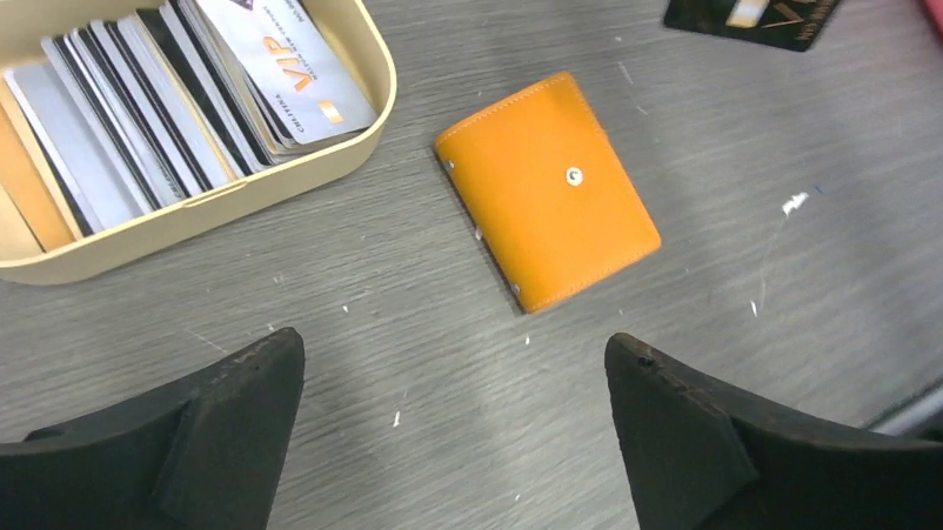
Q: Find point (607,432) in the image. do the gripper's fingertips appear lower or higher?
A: Higher
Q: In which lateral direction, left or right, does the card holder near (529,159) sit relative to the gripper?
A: Right
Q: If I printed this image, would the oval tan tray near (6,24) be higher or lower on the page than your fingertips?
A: Higher
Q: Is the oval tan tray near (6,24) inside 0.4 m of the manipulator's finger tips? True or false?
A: True
